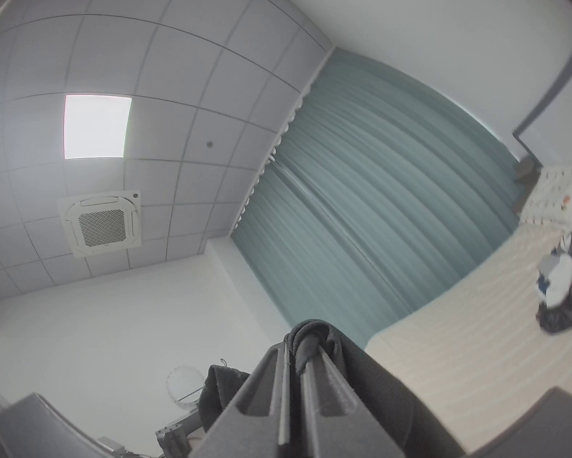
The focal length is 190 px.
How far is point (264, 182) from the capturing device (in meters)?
2.762

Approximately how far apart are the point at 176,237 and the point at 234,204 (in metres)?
1.055

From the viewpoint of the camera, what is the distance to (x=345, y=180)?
6.408 feet

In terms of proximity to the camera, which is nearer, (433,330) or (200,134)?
(433,330)

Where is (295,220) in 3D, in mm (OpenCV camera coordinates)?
(124, -115, 2440)

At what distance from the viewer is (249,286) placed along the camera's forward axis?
2.883 meters

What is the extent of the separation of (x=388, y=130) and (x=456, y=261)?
1371mm

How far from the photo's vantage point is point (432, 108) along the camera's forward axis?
4.239 feet

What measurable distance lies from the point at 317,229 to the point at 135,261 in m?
2.726

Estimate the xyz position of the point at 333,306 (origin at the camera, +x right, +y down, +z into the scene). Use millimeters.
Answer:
(592, 962, 2180)

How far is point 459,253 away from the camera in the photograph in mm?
1271

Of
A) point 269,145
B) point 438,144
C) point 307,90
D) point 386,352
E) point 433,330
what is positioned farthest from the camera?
point 269,145

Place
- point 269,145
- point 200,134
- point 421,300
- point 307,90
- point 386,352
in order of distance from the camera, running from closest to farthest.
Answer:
point 386,352
point 421,300
point 200,134
point 307,90
point 269,145

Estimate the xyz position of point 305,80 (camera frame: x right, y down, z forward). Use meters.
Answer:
(0.224, -1.833, 1.985)

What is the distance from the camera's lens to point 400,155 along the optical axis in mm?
1555

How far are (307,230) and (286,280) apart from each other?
33.38 inches

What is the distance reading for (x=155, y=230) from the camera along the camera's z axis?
7.483 feet

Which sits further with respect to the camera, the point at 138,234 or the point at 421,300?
the point at 138,234

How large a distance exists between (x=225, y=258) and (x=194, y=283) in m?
0.670

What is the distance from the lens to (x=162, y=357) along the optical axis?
183.8cm

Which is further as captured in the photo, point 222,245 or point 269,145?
point 222,245

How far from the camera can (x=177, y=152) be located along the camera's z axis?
1.773m

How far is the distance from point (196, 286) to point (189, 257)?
604 mm
